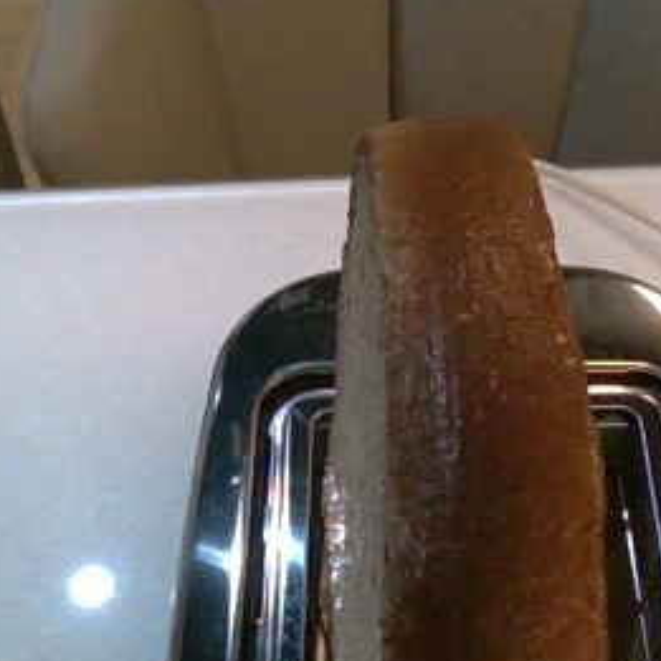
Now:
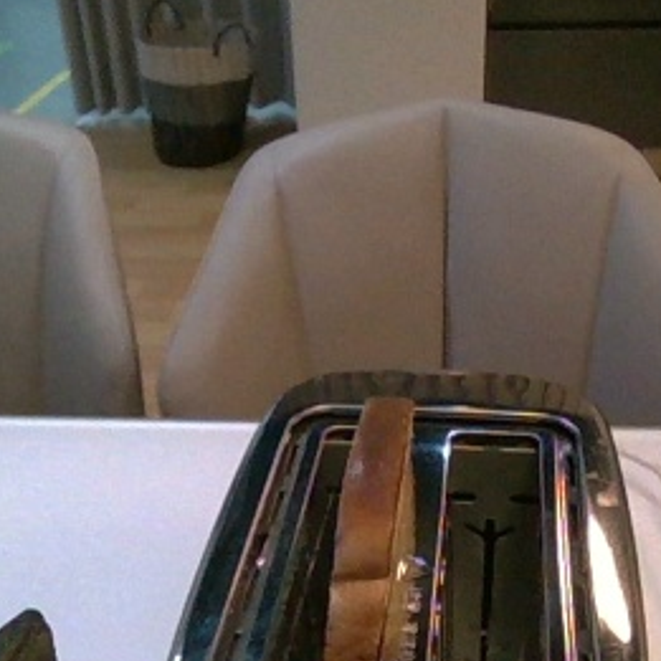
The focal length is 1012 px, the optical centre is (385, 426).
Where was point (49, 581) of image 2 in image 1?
out of view
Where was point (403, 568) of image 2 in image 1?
out of view
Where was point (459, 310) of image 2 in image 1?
out of view
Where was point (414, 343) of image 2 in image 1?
[354, 27]
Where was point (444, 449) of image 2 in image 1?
hidden
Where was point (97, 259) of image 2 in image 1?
out of view
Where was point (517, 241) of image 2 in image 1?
out of view
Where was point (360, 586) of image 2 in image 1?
out of view
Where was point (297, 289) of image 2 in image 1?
out of view
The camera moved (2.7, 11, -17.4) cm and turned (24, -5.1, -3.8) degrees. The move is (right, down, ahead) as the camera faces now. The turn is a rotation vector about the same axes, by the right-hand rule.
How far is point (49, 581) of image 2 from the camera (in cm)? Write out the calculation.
In image 1: out of view, so can't triangulate
Depth by eye ≈ 63.2 cm
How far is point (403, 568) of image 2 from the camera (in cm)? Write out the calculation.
In image 1: out of view, so can't triangulate
Depth by eye ≈ 34.5 cm
